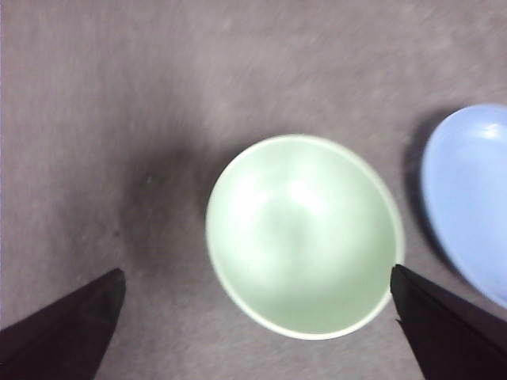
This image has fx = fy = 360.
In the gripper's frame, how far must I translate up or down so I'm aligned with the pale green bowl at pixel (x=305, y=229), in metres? down 0.064 m
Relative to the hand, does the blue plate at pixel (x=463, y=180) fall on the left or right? right
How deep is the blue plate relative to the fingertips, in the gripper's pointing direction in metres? 0.222 m
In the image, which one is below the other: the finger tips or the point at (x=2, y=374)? the point at (x=2, y=374)
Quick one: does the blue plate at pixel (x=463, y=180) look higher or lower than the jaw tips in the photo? higher
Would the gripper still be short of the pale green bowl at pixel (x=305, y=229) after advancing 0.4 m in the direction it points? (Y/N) N
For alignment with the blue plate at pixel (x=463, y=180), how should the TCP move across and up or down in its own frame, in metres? right 0.194 m / down 0.040 m
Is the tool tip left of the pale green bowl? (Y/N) Y
